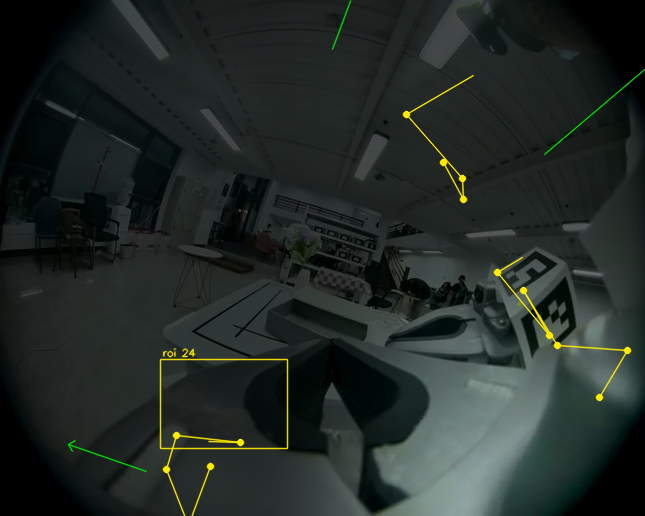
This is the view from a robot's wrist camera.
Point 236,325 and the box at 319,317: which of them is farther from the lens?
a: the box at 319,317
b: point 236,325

a: the box at 319,317

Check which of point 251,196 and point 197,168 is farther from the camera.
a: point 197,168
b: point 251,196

b: point 251,196

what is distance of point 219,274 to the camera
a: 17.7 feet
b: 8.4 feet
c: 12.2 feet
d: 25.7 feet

b: 8.4 feet

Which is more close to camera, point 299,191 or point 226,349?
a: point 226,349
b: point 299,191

a: point 226,349

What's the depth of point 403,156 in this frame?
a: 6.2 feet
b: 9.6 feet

a: 6.2 feet

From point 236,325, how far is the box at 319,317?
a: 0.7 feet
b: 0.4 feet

a: 0.7 feet

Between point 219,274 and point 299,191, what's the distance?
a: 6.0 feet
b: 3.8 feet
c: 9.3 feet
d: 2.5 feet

c: 9.3 feet

